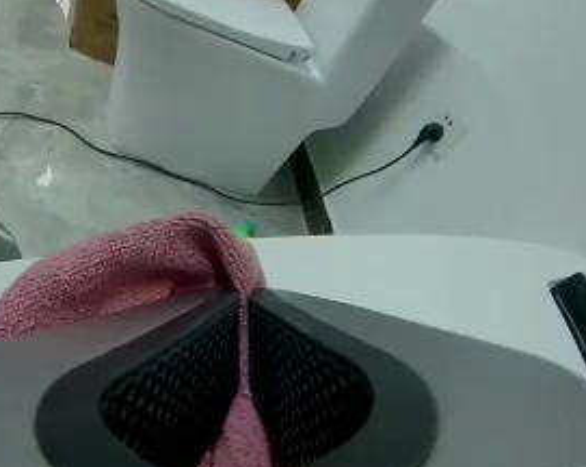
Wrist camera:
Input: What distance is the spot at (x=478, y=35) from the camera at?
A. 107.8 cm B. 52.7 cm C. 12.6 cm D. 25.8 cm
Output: B
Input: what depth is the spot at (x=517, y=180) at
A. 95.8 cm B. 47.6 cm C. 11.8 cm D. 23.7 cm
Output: B
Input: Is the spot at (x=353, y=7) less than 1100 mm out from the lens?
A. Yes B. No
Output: A
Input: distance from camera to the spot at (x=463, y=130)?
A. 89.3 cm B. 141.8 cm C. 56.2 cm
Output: C
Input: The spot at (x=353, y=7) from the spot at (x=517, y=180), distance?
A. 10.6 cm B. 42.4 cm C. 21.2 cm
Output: B
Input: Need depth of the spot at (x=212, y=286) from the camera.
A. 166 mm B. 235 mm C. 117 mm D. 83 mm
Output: C
